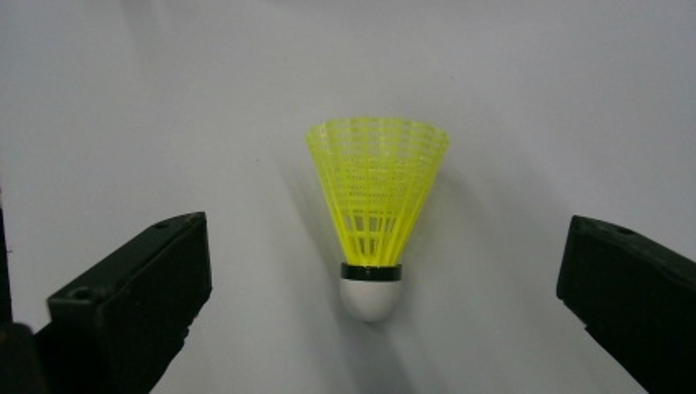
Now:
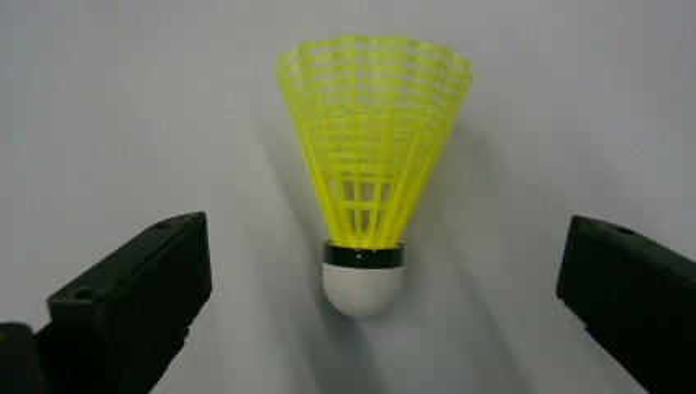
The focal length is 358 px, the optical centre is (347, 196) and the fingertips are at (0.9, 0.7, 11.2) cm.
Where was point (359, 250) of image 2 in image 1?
[368, 267]
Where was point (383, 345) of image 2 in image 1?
[388, 344]
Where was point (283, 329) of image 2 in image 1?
[306, 333]
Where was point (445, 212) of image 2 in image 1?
[433, 240]
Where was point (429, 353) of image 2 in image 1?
[424, 350]
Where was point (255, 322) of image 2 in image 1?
[284, 328]
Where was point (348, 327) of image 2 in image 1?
[359, 329]
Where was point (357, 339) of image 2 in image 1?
[366, 339]
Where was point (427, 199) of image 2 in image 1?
[418, 230]
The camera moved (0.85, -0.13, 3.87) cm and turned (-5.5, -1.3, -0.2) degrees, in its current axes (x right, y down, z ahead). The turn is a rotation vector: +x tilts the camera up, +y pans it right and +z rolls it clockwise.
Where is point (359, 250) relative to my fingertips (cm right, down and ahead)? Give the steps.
Same point in image 1: (368, 267)
Lens distortion: small
With the camera's turn undone = (368, 267) rotated by (5.5, 1.3, 0.2) degrees = (376, 232)
Disparity in y = 232 - 250 = -18 px
Pixels from centre = 232 - 196 = 36 px
Depth = (focal length * move down - pixels from centre * move ahead) / disparity = (358 * (-0.13) - 36 * 3.87) / (-18) = (-46.54 - 139.32) / (-18) = -185.86 / (-18) = 10.3 cm
Right of the camera = (x - centre x) * depth / focal length = (359 - 347) * 10.3 / 358 = 0.3 cm
Down from the camera = (y - centre y) * depth / focal length = (250 - 196) * 10.3 / 358 = 1.6 cm
From the fingertips = (right, down, depth) - fingertips = (0.3, 1.6, 10.3) - (0.9, 0.7, 11.2) = (-0.6, 0.9, -0.9) cm
Is that point where the fingertips would close? yes
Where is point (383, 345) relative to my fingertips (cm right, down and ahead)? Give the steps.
Same point in image 1: (388, 344)
Lens distortion: small
With the camera's turn undone = (388, 344) rotated by (5.5, 1.3, 0.2) degrees = (394, 306)
Disparity in y = 306 - 345 = -39 px
Pixels from centre = 306 - 196 = 110 px
Depth = (focal length * move down - pixels from centre * move ahead) / disparity = (358 * (-0.13) - 110 * 3.87) / (-39) = (-46.54 - 425.7) / (-39) = -472.24 / (-39) = 12.1 cm
Right of the camera = (x - centre x) * depth / focal length = (383 - 347) * 12.1 / 358 = 1.2 cm
Down from the camera = (y - centre y) * depth / focal length = (345 - 196) * 12.1 / 358 = 5.0 cm
From the fingertips = (right, down, depth) - fingertips = (1.2, 5.0, 12.1) - (0.9, 0.7, 11.2) = (0.3, 4.3, 0.9) cm
Is that point where the fingertips would close? no
